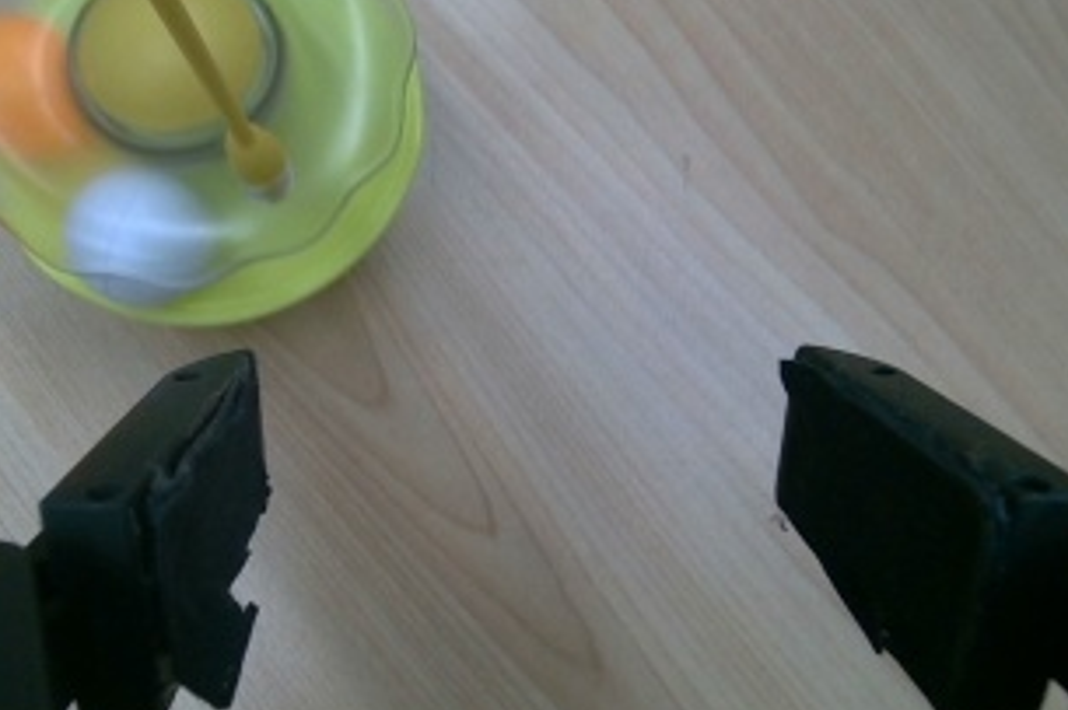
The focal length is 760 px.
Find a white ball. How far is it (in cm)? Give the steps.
Pixel: (141, 225)
Edges: (67, 222), (215, 252)
Apparent size = √((215 − 67)² + (252 − 222)²) = 151 px
Physical size ≈ 2.5 cm
Depth = focal length × physical size ÷ apparent size = 760 × 2.5 ÷ 151 = 12.6 cm
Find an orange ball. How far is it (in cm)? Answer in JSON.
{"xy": [8, 68], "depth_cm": 13.0}
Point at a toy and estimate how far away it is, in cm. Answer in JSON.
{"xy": [176, 50], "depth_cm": 13.0}
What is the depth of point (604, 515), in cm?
18.5
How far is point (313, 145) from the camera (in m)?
0.138
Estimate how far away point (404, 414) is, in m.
0.183
